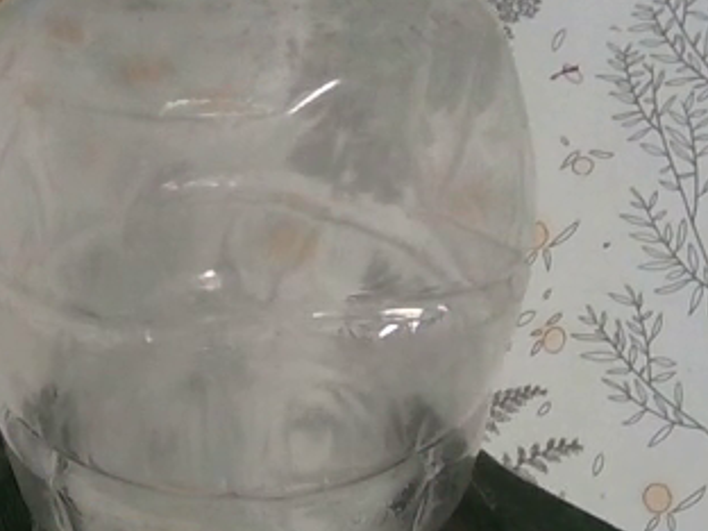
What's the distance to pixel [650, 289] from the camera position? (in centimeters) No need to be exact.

About 29 centimeters.

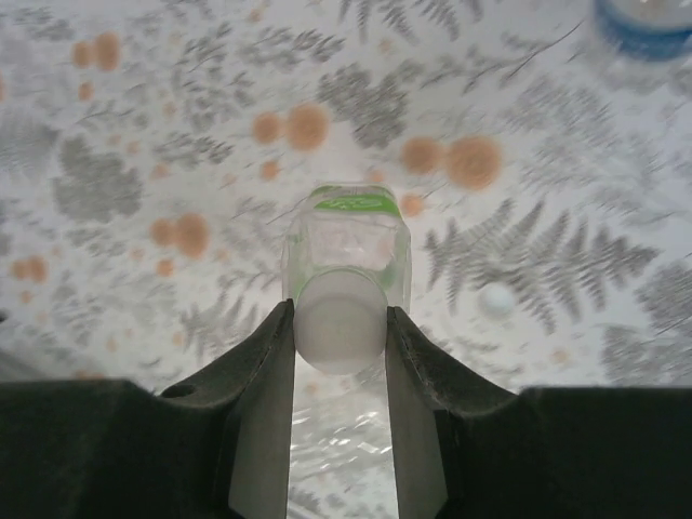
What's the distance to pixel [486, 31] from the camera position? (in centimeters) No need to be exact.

About 30 centimeters.

